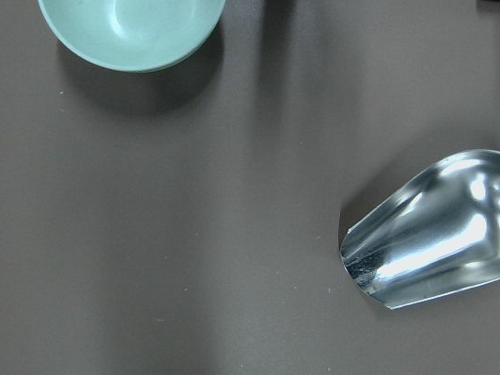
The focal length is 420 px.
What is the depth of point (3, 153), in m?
0.346
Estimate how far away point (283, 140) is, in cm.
34.7
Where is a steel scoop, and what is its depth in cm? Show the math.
Pixel: (452, 232)
Edges: (423, 171), (459, 290)
Apparent size = √((459 − 423)² + (290 − 171)²) = 124 px
Actual size ≈ 9.7 cm
Depth = focal length × actual size ÷ apparent size = 420 × 9.7 ÷ 124 = 32.9 cm
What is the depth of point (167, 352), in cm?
34.3
